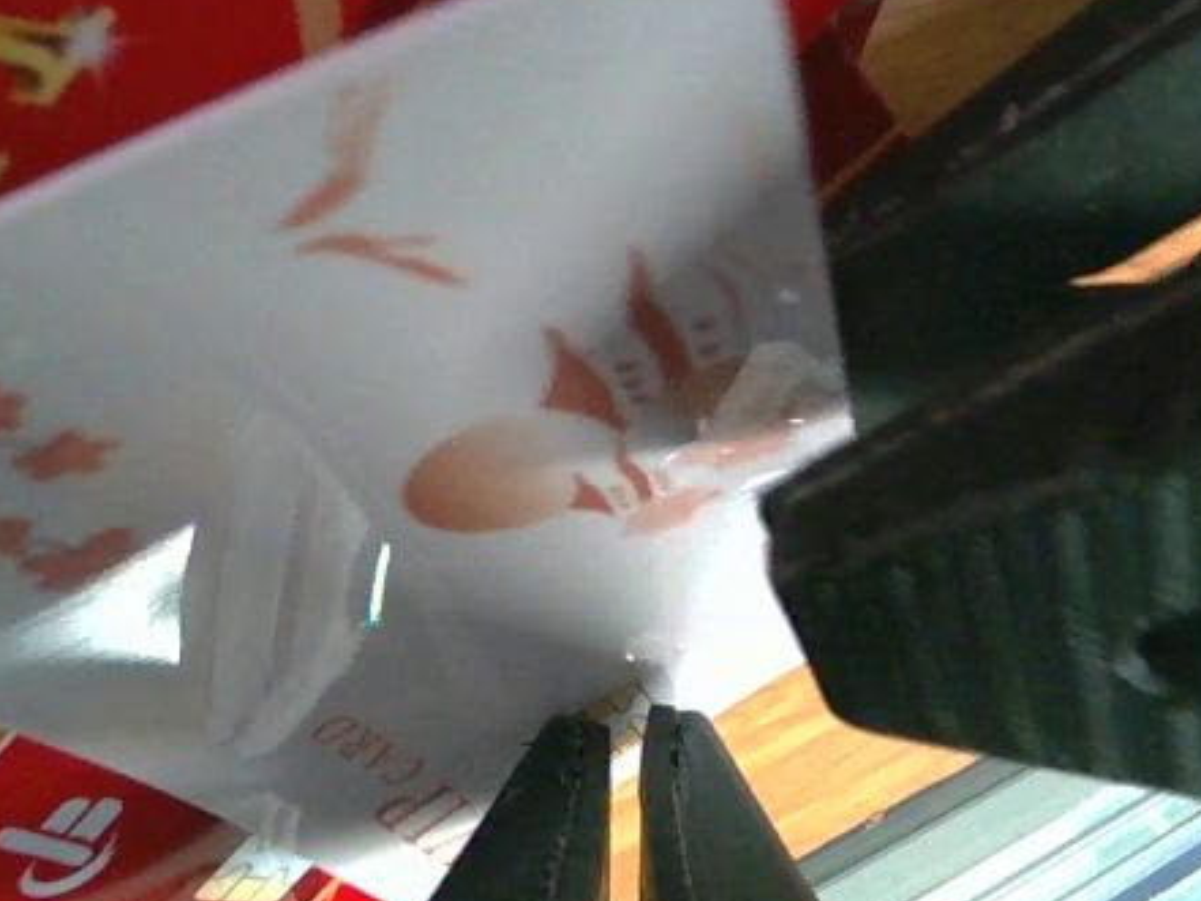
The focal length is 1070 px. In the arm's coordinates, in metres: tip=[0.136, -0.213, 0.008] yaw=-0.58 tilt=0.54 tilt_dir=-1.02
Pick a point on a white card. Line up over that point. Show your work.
White card: at (265, 464)
Going straight down, the gripper lands at: (615, 750)
Error right in the picture ~ -0.022 m
Error up in the picture ~ 0.045 m
Picture right, in the arm's axes = (cos(yaw), sin(yaw)) = (cos(-0.58), sin(-0.58)) = (0.836, -0.548)
Picture up, in the arm's axes = (-sin(yaw), cos(yaw)) = (0.548, 0.836)
Move = error right * picture right + error up * picture up = -0.022 * (0.836, -0.548) + 0.045 * (0.548, 0.836) = (0.006, 0.050) m
New position = tip + move = (0.136, -0.213) + (0.006, 0.050) = (0.142, -0.163) m
Distance to move = sqrt(0.006**2 + 0.050**2) = 0.050 m
Lined up to begin with (within 0.02 m)? 0.050 >= 0.02, so no
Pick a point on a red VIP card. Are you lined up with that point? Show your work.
Red VIP card: at (47, 845)
Going straight down, the gripper lands at: (615, 750)
Error right in the picture ~ -0.043 m
Error up in the picture ~ 0.015 m (measured parallel to the ground, though from here the point appears below the landing spot)
Picture right, in the arm's axes = (cos(yaw), sin(yaw)) = (cos(-0.58), sin(-0.58)) = (0.836, -0.548)
Picture up, in the arm's axes = (-sin(yaw), cos(yaw)) = (0.548, 0.836)
Move = error right * picture right + error up * picture up = -0.043 * (0.836, -0.548) + 0.015 * (0.548, 0.836) = (-0.028, 0.036) m
New position = tip + move = (0.136, -0.213) + (-0.028, 0.036) = (0.108, -0.177) m
Distance to move = sqrt((-0.028)**2 + 0.036**2) = 0.046 m
Lined up (within 0.02 m)? 0.046 >= 0.02, so no
